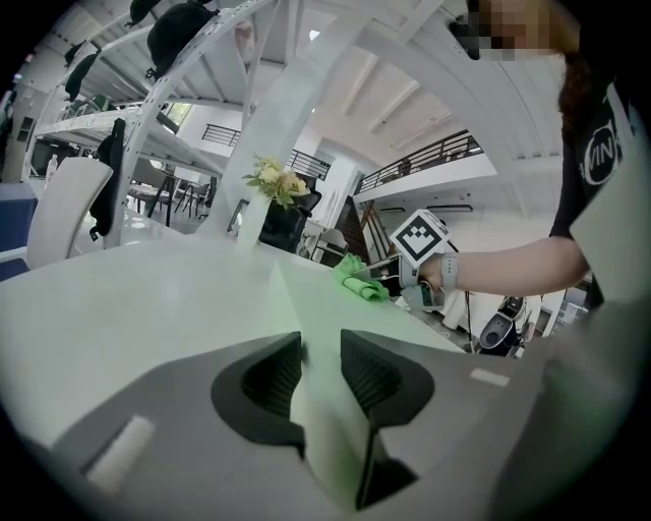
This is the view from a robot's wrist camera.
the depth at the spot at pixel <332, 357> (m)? 0.102 m
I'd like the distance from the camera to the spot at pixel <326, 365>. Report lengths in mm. 97 mm
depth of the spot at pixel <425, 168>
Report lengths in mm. 3103 mm
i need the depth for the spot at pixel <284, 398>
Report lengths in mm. 71 mm
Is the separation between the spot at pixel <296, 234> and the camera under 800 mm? no
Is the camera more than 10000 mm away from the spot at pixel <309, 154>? no
